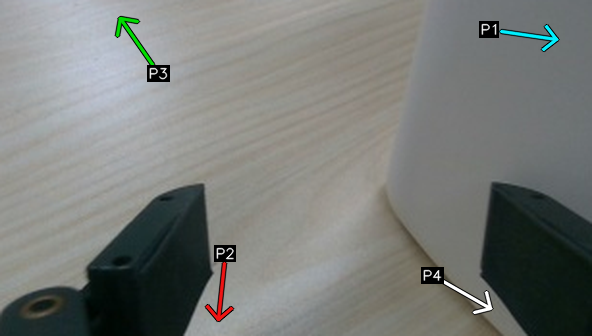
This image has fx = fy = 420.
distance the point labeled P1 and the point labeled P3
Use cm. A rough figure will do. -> 23
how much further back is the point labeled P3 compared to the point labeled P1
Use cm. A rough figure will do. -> 16
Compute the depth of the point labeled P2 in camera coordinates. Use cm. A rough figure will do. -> 14
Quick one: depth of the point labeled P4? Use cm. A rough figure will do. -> 13
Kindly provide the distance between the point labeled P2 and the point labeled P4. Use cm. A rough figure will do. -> 9
